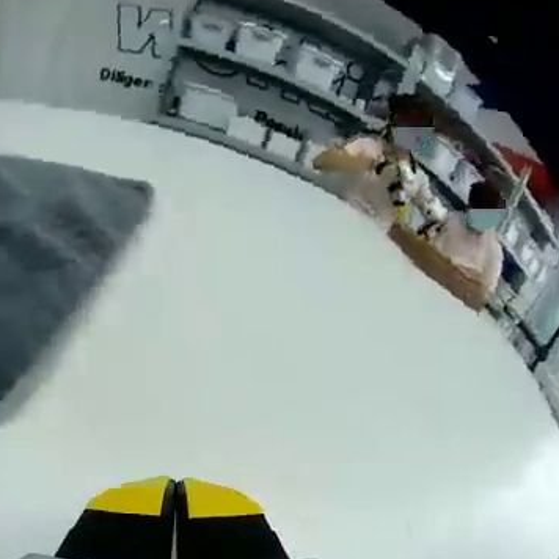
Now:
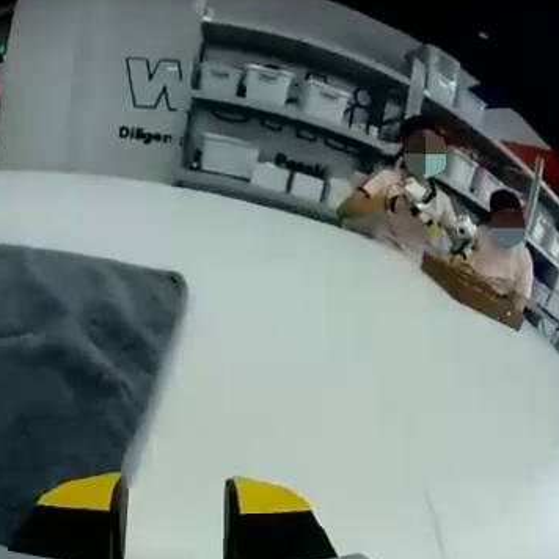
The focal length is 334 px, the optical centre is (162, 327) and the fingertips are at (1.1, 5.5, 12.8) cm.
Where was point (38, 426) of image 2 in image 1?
out of view
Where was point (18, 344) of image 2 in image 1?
out of view
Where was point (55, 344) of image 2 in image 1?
[6, 223]
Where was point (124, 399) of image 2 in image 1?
[70, 274]
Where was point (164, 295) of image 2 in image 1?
[129, 201]
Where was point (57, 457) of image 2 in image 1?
out of view
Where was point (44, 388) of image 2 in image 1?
out of view
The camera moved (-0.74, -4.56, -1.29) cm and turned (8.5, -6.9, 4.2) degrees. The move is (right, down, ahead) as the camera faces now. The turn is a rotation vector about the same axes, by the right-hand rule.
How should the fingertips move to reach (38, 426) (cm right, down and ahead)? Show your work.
In image 1: out of view, so can't triangulate
Depth: about 18.3 cm
Right of the camera: about -7.4 cm
Down from the camera: about 5.9 cm
Offset = (right, down, depth) - fingertips = (-7.4, 5.9, 18.3) - (1.1, 5.5, 12.8) = (-8.5, 0.4, 5.5) cm
Between the fingers? no
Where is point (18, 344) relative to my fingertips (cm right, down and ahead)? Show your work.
In image 1: out of view, so can't triangulate
Depth: about 24.2 cm
Right of the camera: about -11.3 cm
Down from the camera: about 1.4 cm
Offset = (right, down, depth) - fingertips = (-11.3, 1.4, 24.2) - (1.1, 5.5, 12.8) = (-12.4, -4.1, 11.4) cm
Between the fingers? no
